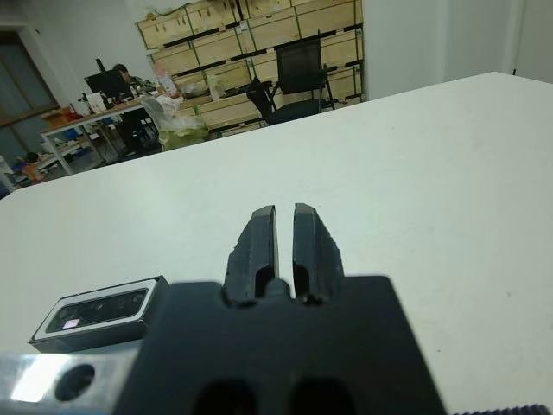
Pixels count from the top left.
spatial distance point 153,291 to the person at 121,69: 4.7 m
sensor-to-person at 121,69 distance: 3.7 m
nearer item, the box at 99,313 vs point 155,122: the box at 99,313
point 118,337 distance to camera: 0.2 m
est. distance the box at 99,313 to point 155,122: 2.7 m
